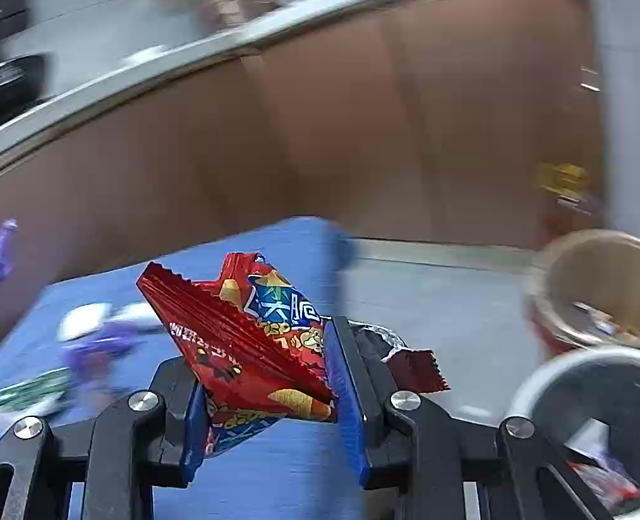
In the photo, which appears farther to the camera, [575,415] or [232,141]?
[232,141]

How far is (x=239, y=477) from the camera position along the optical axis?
236mm

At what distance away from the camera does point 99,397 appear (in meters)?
0.316

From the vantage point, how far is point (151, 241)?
83.4 cm

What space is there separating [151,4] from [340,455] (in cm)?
168.1

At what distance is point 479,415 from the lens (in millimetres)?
684

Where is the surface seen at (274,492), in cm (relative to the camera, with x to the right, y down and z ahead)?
(-2.5, 15.3, 22.1)

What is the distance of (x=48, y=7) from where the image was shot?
2.958 ft

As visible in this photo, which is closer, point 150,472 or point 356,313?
point 150,472

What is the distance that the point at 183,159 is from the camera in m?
0.879

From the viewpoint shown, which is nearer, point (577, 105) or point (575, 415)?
point (575, 415)

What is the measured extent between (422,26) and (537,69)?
0.863 feet

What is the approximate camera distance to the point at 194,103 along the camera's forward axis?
2.893ft

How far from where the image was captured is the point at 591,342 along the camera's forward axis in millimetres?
415

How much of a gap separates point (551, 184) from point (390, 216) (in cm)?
49.6

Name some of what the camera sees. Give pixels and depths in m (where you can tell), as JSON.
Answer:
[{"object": "black liner", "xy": [615, 422]}, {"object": "brown bin", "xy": [608, 289]}, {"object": "red snack bag", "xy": [253, 346], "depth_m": 0.095}]

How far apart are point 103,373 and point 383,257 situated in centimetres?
94.2

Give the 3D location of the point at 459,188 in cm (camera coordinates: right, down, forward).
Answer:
(34.9, -16.9, 90.8)
